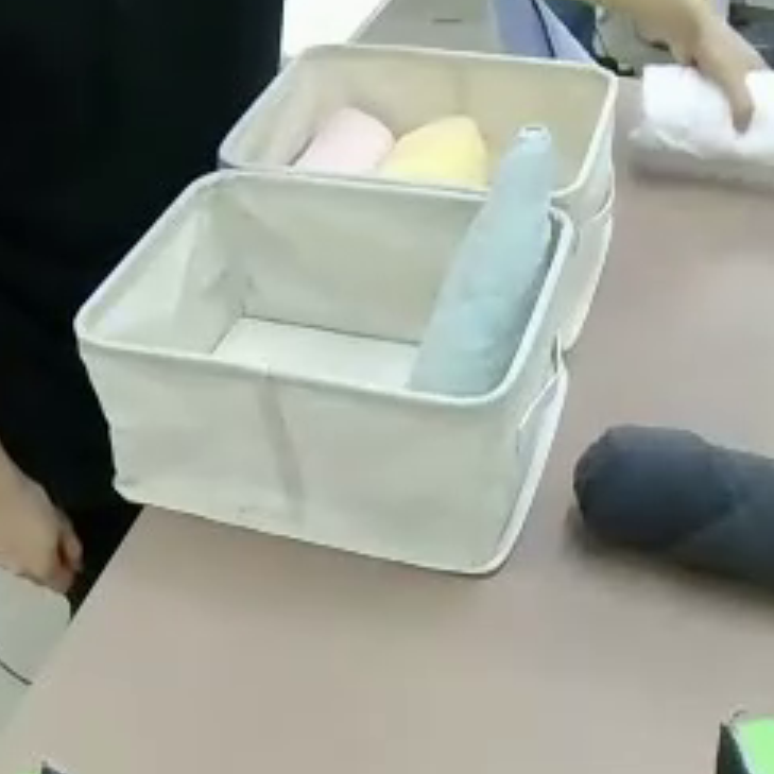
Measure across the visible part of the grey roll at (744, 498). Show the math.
True size ≈ 7.5 cm
Endpoints: (728, 575), (754, 453)
Size in the image = √((754 - 728)² + (575 - 453)²) = 125 px
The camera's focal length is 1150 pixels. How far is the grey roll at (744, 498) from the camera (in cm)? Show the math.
Distance from the camera = focal length · true size / size in the image = 1150 · 7.5 / 125 = 69.0 cm
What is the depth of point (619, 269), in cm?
93.3
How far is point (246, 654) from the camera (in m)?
0.686
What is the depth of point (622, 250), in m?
0.952
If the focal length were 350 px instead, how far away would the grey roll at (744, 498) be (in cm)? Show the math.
Distance from the camera = focal length · true size / size in the image = 350 · 7.5 / 125 = 21.0 cm
